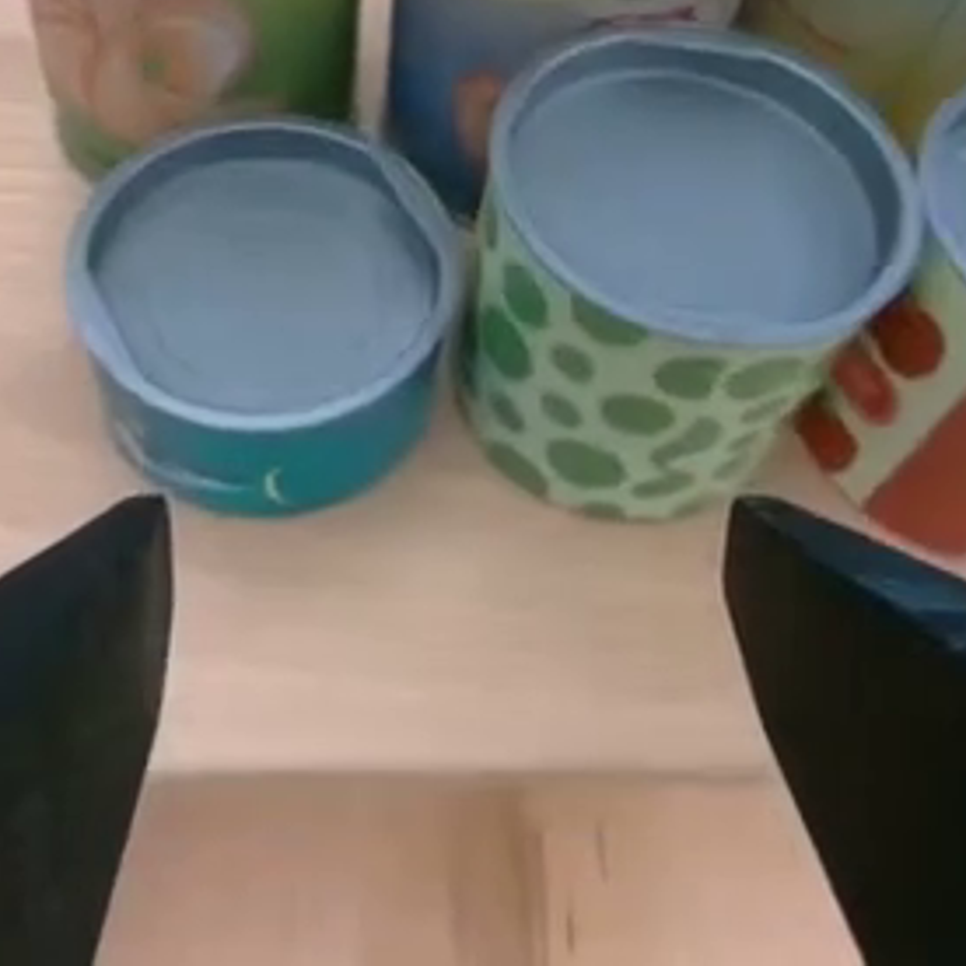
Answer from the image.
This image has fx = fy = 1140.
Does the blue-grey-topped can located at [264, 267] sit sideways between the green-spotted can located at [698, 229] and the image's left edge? yes
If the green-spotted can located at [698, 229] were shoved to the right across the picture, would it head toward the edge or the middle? the edge
